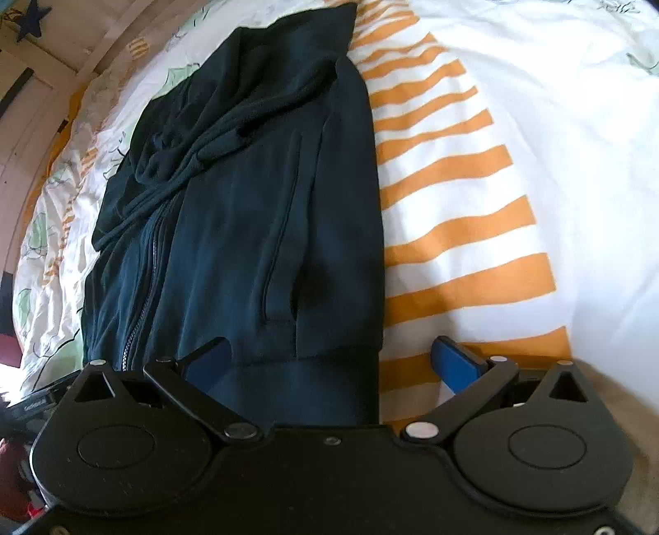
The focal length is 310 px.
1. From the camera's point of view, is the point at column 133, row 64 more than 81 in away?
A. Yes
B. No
B
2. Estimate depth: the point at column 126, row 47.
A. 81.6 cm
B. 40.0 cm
A
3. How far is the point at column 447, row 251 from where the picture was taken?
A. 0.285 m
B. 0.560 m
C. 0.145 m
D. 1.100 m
C
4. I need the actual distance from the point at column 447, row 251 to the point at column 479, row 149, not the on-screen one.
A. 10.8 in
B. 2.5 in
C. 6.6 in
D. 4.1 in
B
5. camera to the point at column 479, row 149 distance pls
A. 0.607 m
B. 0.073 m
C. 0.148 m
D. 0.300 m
C
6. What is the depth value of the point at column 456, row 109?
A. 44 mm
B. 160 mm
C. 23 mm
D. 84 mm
B
